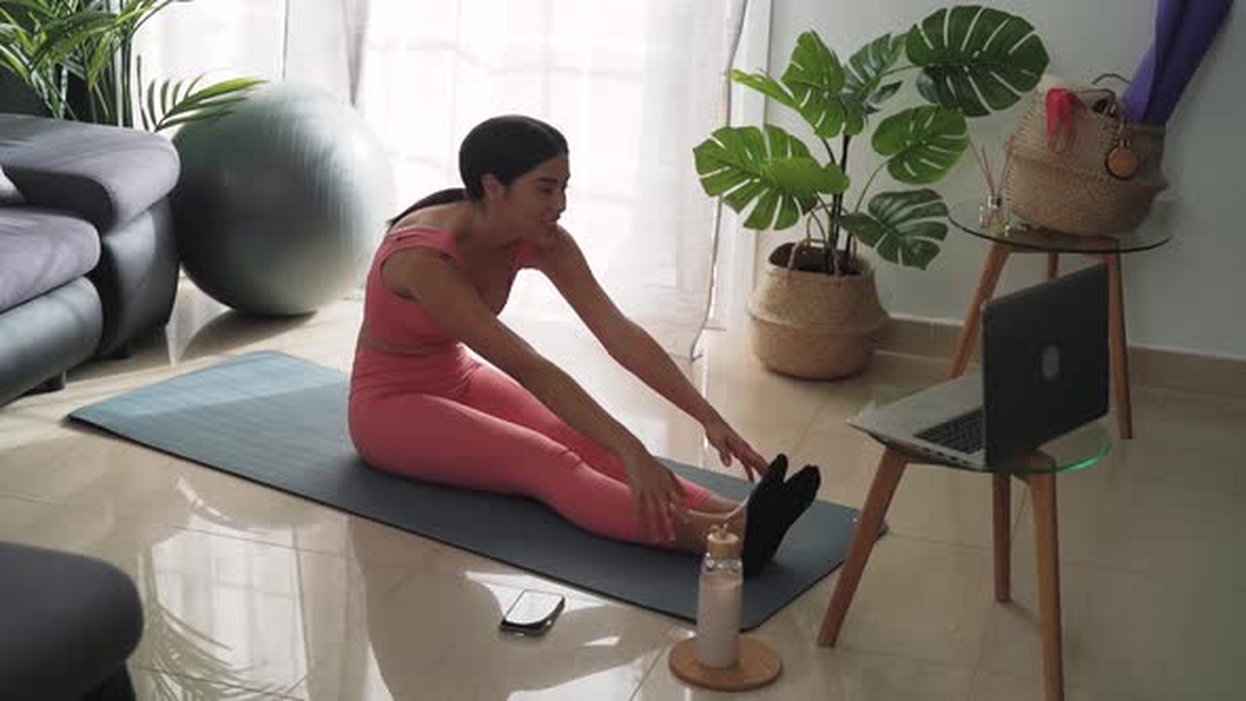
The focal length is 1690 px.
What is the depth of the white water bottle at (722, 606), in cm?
272.5
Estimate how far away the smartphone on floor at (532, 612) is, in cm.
291.8
